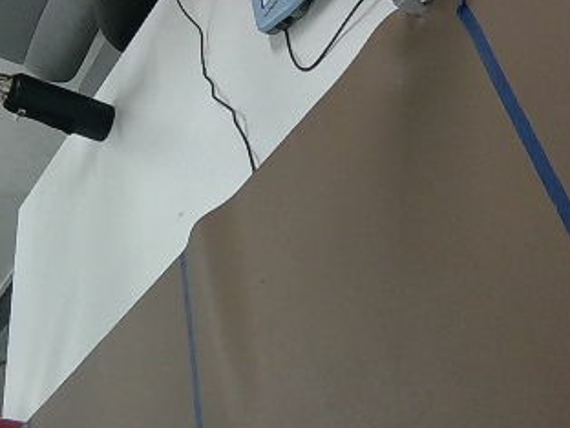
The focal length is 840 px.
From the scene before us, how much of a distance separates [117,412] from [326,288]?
35.2 centimetres

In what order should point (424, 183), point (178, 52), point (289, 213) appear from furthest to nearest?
point (178, 52)
point (289, 213)
point (424, 183)

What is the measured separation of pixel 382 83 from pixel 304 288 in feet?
0.572

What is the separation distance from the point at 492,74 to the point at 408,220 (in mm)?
116

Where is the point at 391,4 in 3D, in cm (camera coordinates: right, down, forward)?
(11.1, -21.8, 87.9)

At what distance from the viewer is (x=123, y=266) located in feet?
4.115

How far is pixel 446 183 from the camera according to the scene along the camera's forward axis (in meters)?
0.584

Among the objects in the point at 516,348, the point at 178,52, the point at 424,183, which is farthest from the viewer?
the point at 178,52

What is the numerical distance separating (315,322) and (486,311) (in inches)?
6.65

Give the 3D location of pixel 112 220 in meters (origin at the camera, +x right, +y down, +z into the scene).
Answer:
(-0.278, 0.011, 1.346)

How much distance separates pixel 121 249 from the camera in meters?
1.278

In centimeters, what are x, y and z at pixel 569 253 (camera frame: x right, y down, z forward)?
(15.7, 2.1, 49.1)

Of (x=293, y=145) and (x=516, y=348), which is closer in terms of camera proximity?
(x=516, y=348)

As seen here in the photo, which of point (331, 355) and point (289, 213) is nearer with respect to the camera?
point (331, 355)

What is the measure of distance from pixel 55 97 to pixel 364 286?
3.061 ft

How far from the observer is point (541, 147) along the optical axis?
526mm

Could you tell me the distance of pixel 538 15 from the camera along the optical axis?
0.556m

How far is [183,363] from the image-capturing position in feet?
2.678

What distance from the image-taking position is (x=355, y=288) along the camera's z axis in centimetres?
63.5

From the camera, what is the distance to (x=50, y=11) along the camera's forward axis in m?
2.573

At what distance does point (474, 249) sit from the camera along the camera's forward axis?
549 millimetres

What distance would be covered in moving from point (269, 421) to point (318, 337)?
8.2 centimetres

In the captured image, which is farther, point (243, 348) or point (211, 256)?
point (211, 256)
